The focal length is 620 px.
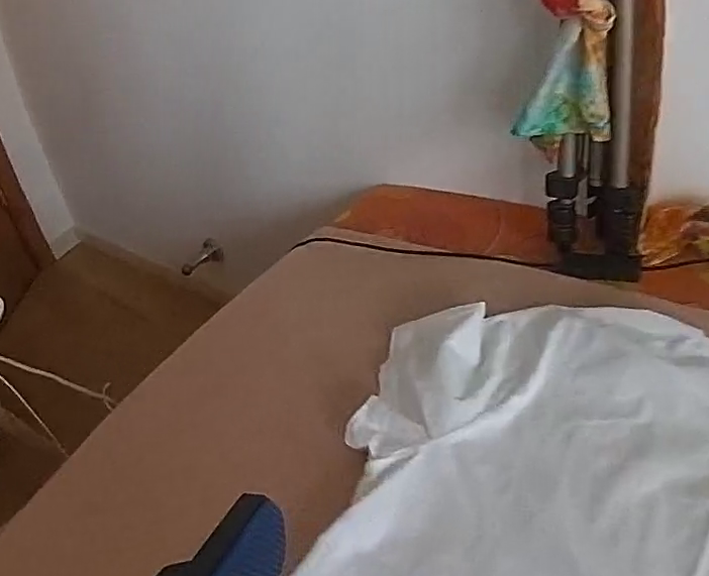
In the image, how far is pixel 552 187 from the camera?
468mm

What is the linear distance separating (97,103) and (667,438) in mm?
1006

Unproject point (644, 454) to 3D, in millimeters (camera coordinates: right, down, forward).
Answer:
(158, 93, 310)

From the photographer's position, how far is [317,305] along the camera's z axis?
0.518 meters

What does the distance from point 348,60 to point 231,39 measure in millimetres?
180

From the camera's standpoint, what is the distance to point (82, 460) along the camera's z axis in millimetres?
426

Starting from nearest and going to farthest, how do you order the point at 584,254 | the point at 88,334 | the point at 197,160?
the point at 584,254, the point at 197,160, the point at 88,334

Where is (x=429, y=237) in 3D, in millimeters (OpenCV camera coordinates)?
(69, -47, 576)

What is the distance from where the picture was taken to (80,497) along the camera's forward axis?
0.395 m

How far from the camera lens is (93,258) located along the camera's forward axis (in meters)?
1.412

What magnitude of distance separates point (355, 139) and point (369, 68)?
0.091 meters

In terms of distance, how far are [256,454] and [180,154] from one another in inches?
24.56

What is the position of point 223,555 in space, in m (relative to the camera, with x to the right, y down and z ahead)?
(-0.022, 0.040, 0.090)

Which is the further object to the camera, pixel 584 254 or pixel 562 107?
pixel 584 254

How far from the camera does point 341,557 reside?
1.004 feet

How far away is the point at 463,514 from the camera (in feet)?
1.017

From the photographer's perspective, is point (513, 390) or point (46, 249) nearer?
point (513, 390)

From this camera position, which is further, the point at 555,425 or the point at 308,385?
the point at 308,385

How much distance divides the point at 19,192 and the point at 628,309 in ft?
4.547

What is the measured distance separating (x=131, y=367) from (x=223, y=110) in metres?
0.533

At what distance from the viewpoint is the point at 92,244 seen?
53.83 inches

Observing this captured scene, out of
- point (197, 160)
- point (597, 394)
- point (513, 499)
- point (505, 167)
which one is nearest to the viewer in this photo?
point (513, 499)

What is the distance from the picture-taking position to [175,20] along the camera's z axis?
29.02 inches
